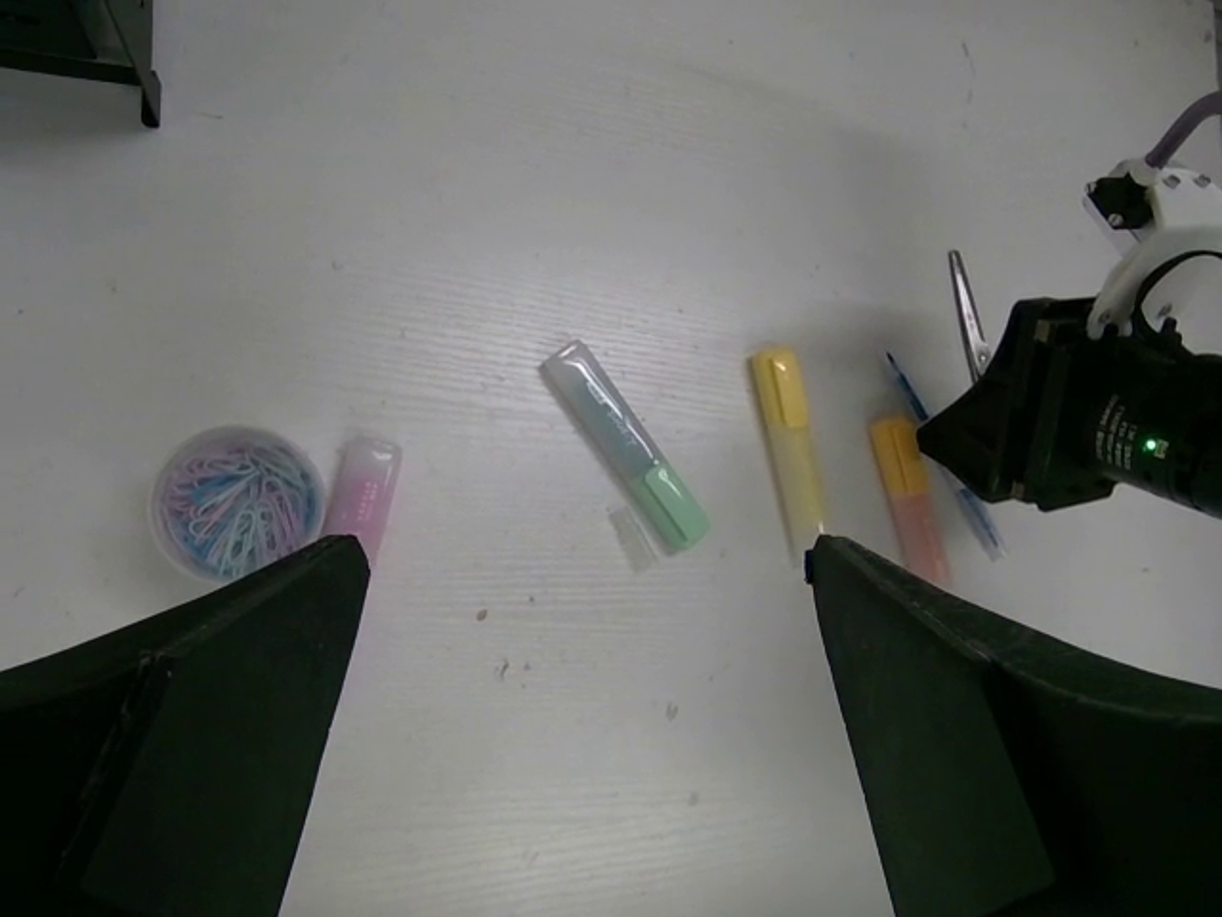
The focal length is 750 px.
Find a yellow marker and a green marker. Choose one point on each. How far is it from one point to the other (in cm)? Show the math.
Yellow marker: at (778, 373), depth ≈ 39.7 cm
Green marker: at (575, 373), depth ≈ 36.4 cm
Difference in the image plane ≈ 10.6 cm
Depth difference = 39.7 − 36.4 = 3.3 cm
Total distance = √(difference in the image plane² + depth difference²) = √(10.6² + 3.3²) = 11.1 cm
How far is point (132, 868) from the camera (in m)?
0.080
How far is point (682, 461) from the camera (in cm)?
38.9
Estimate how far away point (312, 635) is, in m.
0.124
